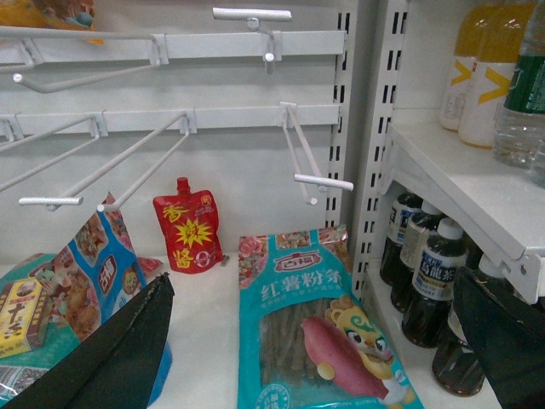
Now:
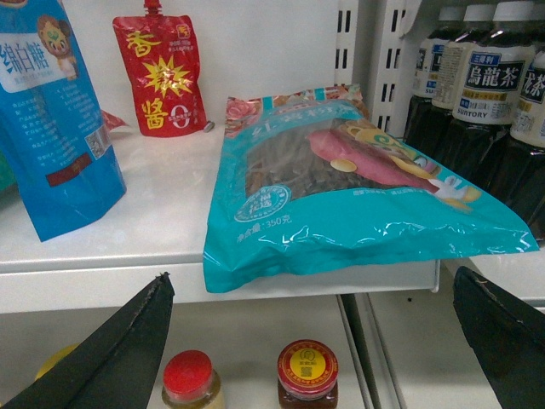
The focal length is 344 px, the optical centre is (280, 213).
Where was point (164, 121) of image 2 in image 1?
[190, 263]
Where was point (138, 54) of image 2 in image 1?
[171, 220]
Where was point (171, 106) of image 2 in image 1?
[196, 252]
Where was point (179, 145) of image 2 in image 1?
[203, 287]
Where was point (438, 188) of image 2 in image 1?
[387, 391]
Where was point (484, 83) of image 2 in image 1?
[432, 275]
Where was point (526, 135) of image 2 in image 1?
[455, 329]
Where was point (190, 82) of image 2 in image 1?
[210, 234]
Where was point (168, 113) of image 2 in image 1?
[193, 258]
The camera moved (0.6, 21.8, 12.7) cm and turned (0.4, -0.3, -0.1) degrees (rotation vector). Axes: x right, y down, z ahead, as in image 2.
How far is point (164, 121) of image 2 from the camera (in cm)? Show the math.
Same point in image 1: (190, 263)
Lens distortion: small
Corrected for the turn = (190, 263) rotated by (-0.4, 0.3, 0.1) degrees = (192, 265)
Shift in y = 265 - 121 = 144 px
Pixels from centre = 265 - 213 = 52 px
Depth = (focal length × move down - pixels from centre × move ahead) / shift = (344 × 21.8 - 52 × 12.7) / 144 = (7499.2 - 660.4) / 144 = 6838.8 / 144 = 47.5 cm
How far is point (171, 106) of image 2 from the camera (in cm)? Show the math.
Same point in image 1: (196, 252)
Lens distortion: small
Corrected for the turn = (196, 252) rotated by (-0.4, 0.3, 0.1) degrees = (198, 254)
Shift in y = 254 - 106 = 148 px
Pixels from centre = 254 - 213 = 41 px
Depth = (focal length × move down - pixels from centre × move ahead) / shift = (344 × 21.8 - 41 × 12.7) / 148 = (7499.2 - 520.7) / 148 = 6978.5 / 148 = 47.2 cm
